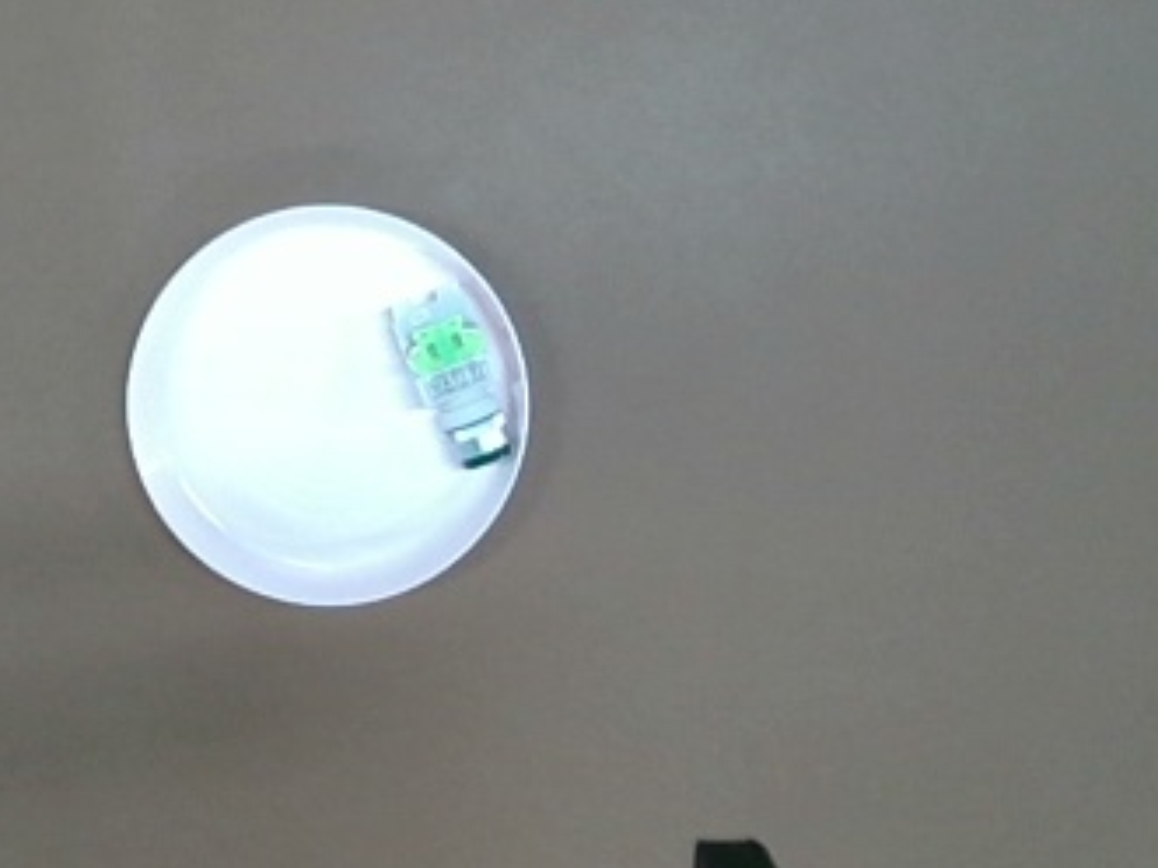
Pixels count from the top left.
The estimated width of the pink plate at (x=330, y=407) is 18.7 centimeters.
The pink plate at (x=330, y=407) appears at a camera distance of 63.4 centimeters.
